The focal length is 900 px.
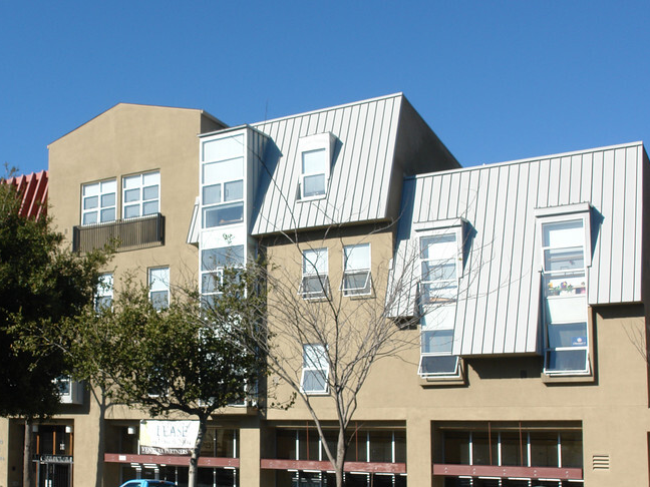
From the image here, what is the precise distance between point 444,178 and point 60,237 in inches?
504

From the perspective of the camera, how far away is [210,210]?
99.6 ft

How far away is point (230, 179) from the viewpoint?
30.3 metres

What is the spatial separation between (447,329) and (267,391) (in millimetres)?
6158

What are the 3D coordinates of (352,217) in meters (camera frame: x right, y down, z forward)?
(0.81, -0.76, 27.91)

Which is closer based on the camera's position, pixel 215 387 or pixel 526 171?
pixel 215 387

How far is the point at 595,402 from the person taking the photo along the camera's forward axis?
82.9 feet

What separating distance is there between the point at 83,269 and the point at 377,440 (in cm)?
1218

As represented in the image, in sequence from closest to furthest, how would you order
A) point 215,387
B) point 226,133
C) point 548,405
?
1. point 215,387
2. point 548,405
3. point 226,133

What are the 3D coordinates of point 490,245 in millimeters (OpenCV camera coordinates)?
(4748, 71, 27074)

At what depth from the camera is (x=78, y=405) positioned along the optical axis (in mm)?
32676

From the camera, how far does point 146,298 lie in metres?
16.2

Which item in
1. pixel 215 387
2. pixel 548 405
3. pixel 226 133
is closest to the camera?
pixel 215 387

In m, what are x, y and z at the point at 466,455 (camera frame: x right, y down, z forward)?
(4.26, 6.41, 27.54)

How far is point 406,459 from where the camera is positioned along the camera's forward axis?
27.3 metres

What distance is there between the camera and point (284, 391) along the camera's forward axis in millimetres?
28917

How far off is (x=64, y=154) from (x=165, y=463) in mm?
12644

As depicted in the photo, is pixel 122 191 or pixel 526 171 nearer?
pixel 526 171

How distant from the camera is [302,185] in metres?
29.8

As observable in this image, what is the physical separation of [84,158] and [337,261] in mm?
11686

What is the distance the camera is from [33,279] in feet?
61.3

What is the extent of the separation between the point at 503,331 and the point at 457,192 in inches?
190

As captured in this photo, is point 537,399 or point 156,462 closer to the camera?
point 537,399
